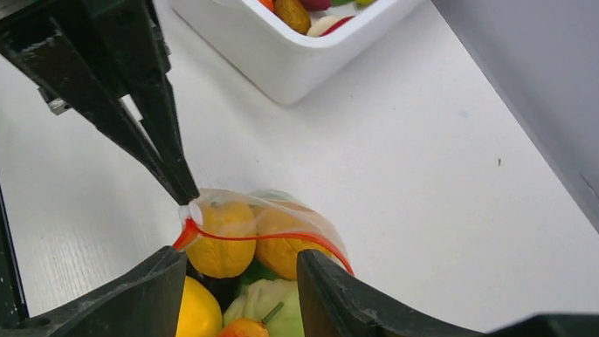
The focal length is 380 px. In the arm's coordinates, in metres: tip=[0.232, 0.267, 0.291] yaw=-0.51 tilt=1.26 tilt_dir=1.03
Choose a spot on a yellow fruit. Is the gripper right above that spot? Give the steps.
Yellow fruit: at (201, 318)
Going straight down, the gripper lands at: (221, 304)
Offset right in the image: about -0.015 m
Offset up in the image: about -0.012 m
Image right, in the arm's axes = (cos(yaw), sin(yaw)) = (cos(-0.51), sin(-0.51)) = (0.873, -0.488)
Image up, in the arm's axes = (-sin(yaw), cos(yaw)) = (0.488, 0.873)
Move = offset right * image right + offset up * image up = -0.015 * (0.873, -0.488) + (-0.012) * (0.488, 0.873) = (-0.019, -0.003) m
Target = tip + move = (0.232, 0.267) + (-0.019, -0.003) = (0.213, 0.264) m
Distance to move = sqrt((-0.019)^2 + (-0.003)^2) = 0.019 m
Lined up (within 0.02 m)? 0.019 < 0.02, so yes
